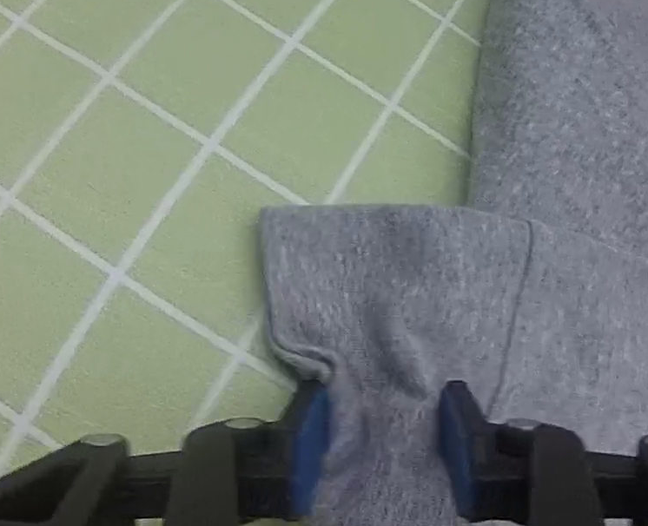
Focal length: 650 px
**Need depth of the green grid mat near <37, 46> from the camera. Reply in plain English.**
Depth: 18 cm.

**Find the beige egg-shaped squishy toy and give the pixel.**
I can't spot any beige egg-shaped squishy toy.

